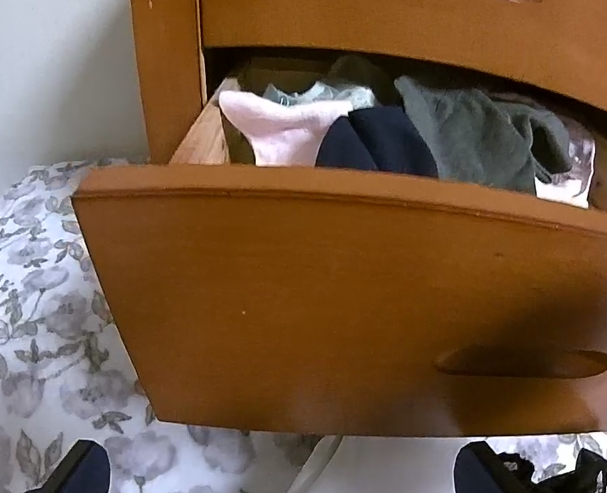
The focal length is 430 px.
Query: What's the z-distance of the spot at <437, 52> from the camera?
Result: 278 mm
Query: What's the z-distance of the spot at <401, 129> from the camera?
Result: 258 mm
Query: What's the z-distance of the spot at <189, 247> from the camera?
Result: 139 mm
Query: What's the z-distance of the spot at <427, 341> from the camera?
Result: 164 mm
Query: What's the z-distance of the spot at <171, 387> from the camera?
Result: 192 mm
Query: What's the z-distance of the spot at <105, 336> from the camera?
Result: 407 mm
